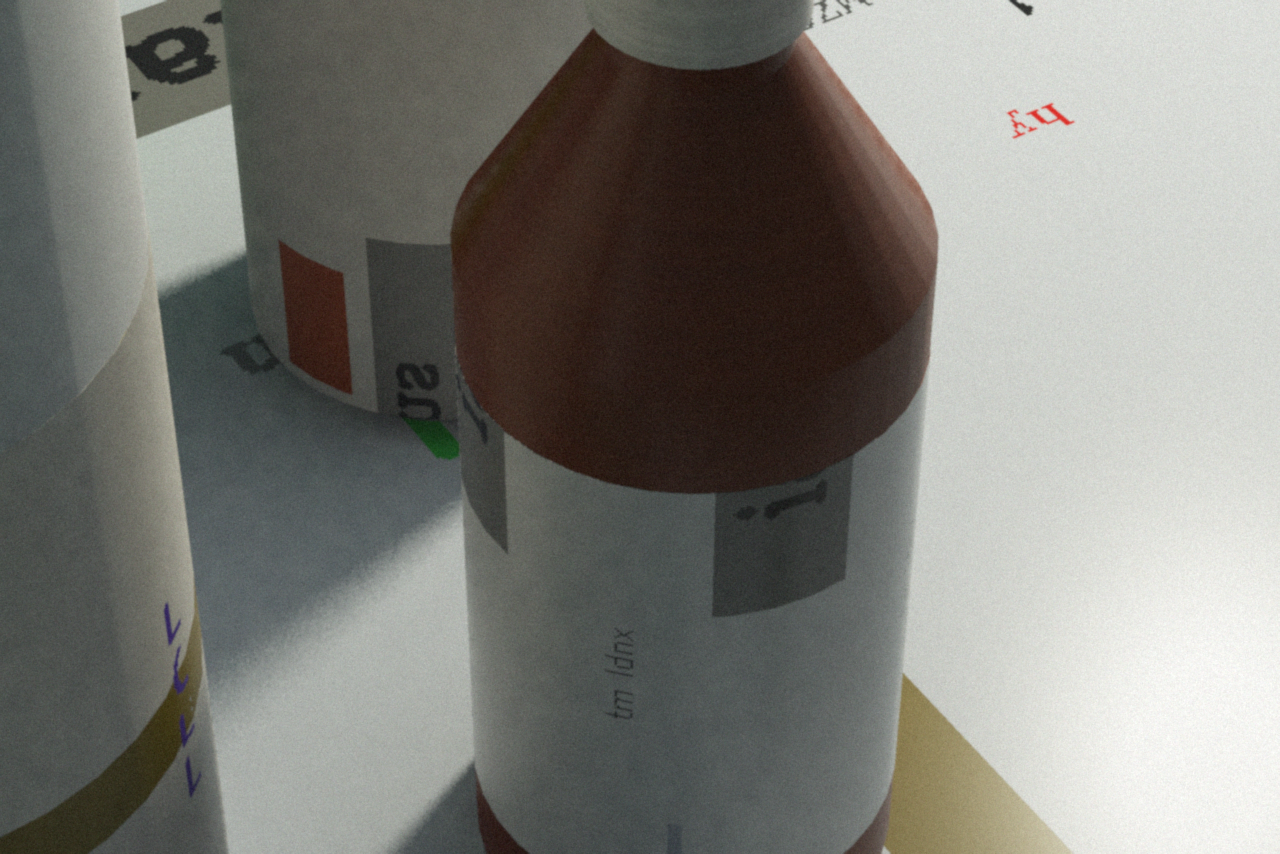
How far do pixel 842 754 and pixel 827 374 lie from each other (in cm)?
8.1

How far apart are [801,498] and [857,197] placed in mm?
42

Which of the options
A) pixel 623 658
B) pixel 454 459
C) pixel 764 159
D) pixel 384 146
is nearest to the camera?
pixel 764 159

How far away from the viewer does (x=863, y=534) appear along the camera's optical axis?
1.493ft

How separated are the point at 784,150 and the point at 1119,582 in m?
0.173

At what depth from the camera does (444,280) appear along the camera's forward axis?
22.27 inches

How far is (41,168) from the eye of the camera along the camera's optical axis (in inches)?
13.78

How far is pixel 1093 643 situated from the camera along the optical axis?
0.557 metres

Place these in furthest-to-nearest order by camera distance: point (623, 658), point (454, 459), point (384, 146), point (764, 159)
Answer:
point (454, 459) > point (384, 146) > point (623, 658) > point (764, 159)

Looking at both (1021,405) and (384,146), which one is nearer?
(384,146)

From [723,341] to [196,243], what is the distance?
23.4cm

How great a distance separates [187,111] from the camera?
66.4 centimetres

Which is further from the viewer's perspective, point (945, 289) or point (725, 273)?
point (945, 289)

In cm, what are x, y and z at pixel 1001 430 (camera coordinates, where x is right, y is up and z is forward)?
(6.6, -0.1, 59.6)

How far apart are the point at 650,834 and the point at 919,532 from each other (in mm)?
112

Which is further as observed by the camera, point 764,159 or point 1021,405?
point 1021,405

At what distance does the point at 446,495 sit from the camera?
0.583 m

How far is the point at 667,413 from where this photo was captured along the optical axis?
0.426 meters

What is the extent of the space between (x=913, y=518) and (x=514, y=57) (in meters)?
0.115

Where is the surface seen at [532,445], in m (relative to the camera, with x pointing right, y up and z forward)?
(-0.015, -0.003, 0.441)

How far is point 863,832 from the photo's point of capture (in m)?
0.507

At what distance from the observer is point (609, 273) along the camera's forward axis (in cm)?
42.3

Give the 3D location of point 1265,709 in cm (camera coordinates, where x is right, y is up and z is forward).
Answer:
(10.5, -4.8, 54.6)
